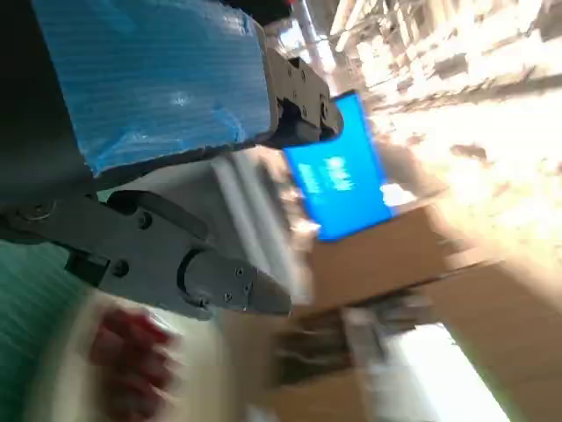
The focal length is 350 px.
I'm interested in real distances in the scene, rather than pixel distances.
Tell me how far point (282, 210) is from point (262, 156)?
10.34 inches

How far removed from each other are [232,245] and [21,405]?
1481mm

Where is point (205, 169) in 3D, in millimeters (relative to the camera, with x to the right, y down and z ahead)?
(-331, -197, 1544)

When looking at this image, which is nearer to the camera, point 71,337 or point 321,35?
point 71,337

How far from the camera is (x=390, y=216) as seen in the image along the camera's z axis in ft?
5.19

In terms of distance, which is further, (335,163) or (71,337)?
(335,163)

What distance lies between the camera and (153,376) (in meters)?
0.34

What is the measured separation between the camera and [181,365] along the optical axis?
0.43m

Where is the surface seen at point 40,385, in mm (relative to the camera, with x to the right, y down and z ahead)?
(-181, 131, 259)

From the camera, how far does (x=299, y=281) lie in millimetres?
1476

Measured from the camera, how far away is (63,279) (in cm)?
32.0

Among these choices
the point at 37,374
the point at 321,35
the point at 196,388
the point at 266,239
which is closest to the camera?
the point at 37,374

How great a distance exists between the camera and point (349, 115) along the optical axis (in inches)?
55.18

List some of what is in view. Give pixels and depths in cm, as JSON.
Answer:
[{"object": "grapes", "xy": [132, 360], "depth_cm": 34.1}]

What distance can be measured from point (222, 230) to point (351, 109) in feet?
2.69

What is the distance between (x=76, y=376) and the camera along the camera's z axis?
0.29 meters

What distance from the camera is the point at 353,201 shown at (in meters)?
1.56

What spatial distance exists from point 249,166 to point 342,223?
1.769 feet
